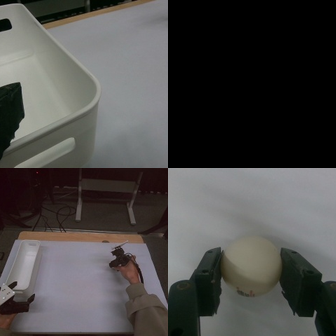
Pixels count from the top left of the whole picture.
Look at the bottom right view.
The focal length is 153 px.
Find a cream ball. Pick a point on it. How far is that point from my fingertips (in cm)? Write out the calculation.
Where the fingertips would meet: at (247, 261), depth ≈ 11.2 cm
Cream ball: at (252, 265), depth ≈ 8.4 cm
Forward = object depth - fingertip depth = 8.4 - 11.2 = -2.8 cm
Right of the fingertips ≈ 0.0 cm
Down from the fingertips ≈ 0.1 cm
Straight-line distance = √(forward² + right² + down²) = √((-2.8)² + 0.0² + 0.1²) = 2.8 cm
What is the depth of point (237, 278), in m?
0.083
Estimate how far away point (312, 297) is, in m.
0.074
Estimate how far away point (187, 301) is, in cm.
6.2
